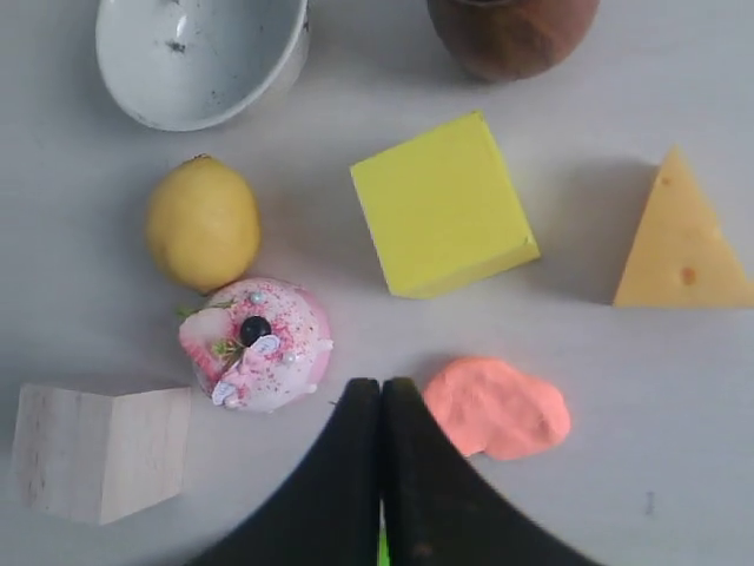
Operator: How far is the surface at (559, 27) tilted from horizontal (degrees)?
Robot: 86°
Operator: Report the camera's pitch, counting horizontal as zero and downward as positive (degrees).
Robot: 70°
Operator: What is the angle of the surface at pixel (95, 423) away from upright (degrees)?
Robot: 87°
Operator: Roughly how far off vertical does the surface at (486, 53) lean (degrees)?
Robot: 3°
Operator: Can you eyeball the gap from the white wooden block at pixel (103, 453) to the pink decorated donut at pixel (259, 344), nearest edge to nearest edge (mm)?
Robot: 36 mm
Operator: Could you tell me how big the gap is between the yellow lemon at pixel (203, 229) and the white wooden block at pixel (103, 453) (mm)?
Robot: 57 mm
